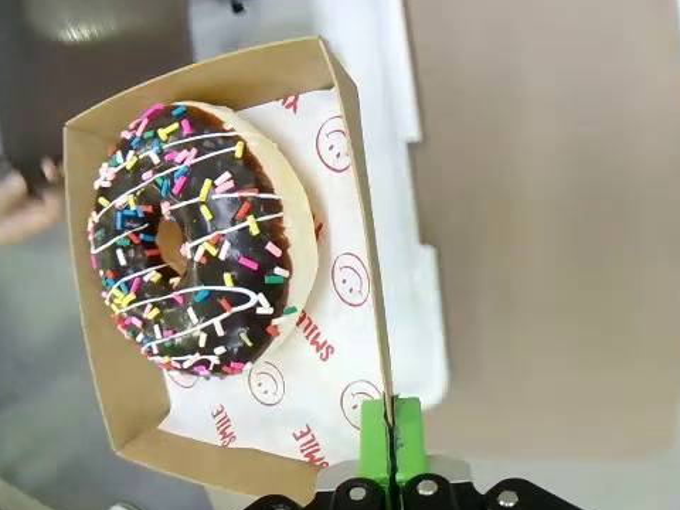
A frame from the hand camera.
Depth-wise, the spot at (667,54) or the spot at (380,227): which comes first?
Answer: spot at (667,54)
Depth-wise, the spot at (605,285) or the spot at (74,482): which comes first?
Answer: spot at (605,285)
Depth-wise, the spot at (628,364) or the spot at (476,422): which comes first?
Answer: spot at (628,364)
distance camera the spot at (577,143)
In m, please. Leave out the unit.
Answer: 0.417
how far away is the spot at (667,54) from the spot at (380,227)
In m, please. Leave out the unit.
Answer: 0.323
Give the 3D distance separating the spot at (605,285) and the spot at (628,364). In m, please. Leave out the unit.
Answer: 0.091
